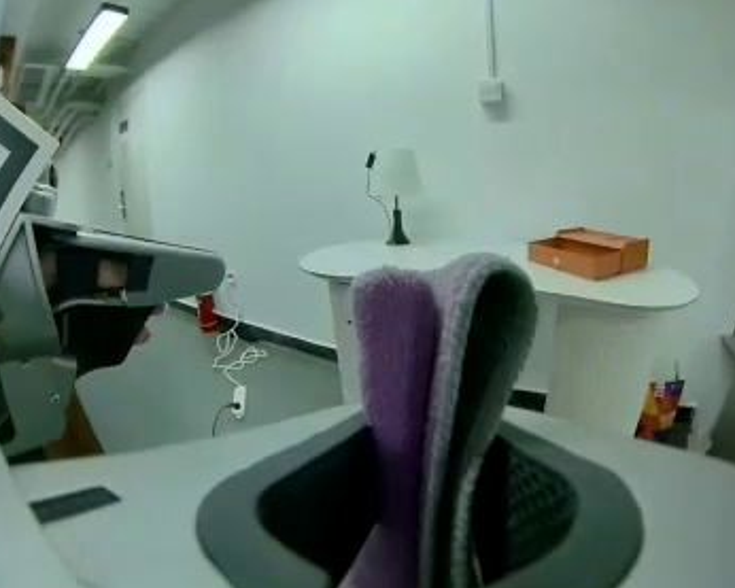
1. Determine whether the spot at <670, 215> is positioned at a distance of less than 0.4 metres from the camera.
Nope.
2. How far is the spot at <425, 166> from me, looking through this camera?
1.231 metres.
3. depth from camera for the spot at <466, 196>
1.180 metres.
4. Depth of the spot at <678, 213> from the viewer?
0.765 metres.
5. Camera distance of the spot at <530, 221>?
1.076 metres.
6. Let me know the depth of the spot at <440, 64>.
1.053 metres.
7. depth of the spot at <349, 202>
1.490 metres.
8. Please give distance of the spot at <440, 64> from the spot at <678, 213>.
1.072 metres.
